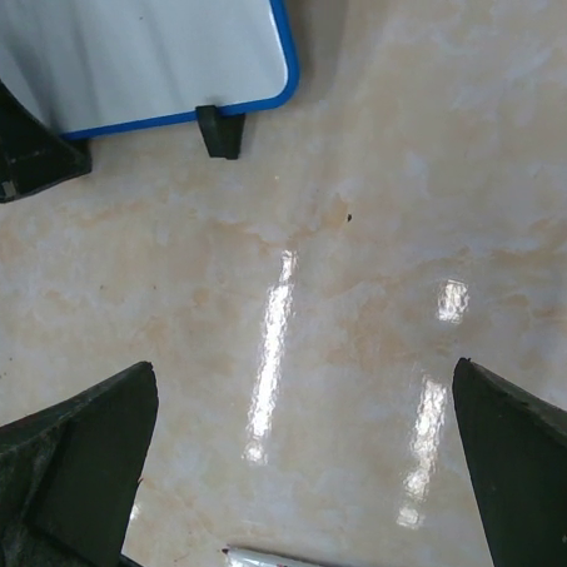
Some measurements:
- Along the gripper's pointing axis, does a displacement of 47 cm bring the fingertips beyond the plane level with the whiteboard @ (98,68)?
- Yes.
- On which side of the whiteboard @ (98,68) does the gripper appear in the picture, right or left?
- Right.
